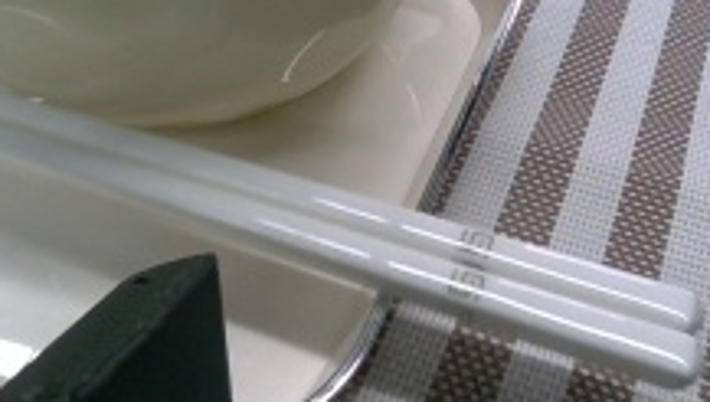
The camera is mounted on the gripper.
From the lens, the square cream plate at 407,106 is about 0.161 m away.
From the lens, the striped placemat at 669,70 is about 0.170 m away.
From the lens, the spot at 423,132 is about 0.156 m away.
